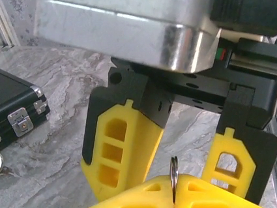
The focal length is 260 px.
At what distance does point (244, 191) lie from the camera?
0.103 meters

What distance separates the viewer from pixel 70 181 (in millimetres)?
339

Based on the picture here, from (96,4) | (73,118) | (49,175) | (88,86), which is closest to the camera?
(96,4)

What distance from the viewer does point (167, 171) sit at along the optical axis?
12.89 inches

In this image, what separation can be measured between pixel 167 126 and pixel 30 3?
60.2 cm

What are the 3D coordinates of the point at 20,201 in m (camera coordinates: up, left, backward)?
(-0.116, 0.140, -0.326)

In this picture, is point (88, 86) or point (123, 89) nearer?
point (123, 89)

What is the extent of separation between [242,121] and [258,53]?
0.030m

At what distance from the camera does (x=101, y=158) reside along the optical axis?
4.95 inches

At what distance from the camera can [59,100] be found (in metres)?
0.496

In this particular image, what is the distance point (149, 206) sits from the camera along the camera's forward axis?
72mm

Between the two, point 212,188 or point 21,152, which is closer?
point 212,188

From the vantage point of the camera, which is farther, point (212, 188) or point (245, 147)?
point (245, 147)

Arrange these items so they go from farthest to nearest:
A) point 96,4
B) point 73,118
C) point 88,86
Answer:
point 88,86 → point 73,118 → point 96,4

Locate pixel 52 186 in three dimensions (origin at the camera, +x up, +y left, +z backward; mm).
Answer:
(-103, 106, -336)

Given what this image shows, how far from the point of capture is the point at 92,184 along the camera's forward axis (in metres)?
0.129

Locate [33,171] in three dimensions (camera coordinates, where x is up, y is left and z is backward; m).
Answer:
(-0.090, 0.138, -0.360)

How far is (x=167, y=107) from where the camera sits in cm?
16.0

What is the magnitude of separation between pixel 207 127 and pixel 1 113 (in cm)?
29.5

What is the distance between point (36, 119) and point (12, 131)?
1.52 inches

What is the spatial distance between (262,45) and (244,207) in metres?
0.070

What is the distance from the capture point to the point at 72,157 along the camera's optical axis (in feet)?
1.220

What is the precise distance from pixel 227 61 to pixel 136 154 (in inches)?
2.45
